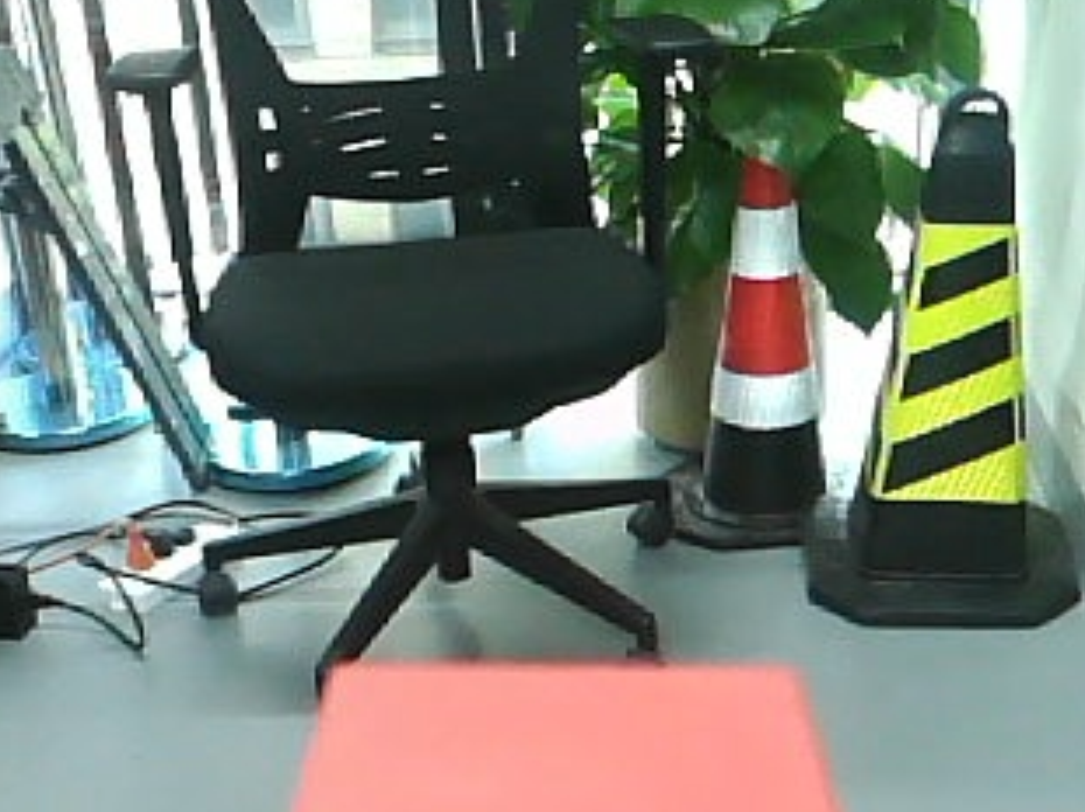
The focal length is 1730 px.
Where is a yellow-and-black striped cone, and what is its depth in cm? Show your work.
Position in the image: (943, 540)
Edges: (943, 117), (943, 624)
Apparent size = 624 - 117 = 507 px
Actual size: about 60.2 cm
Depth = focal length * actual size / apparent size = 1730 * 60.2 / 507 = 205.4 cm
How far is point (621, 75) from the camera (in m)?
2.286
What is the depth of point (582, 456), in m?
2.610
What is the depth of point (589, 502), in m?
2.310
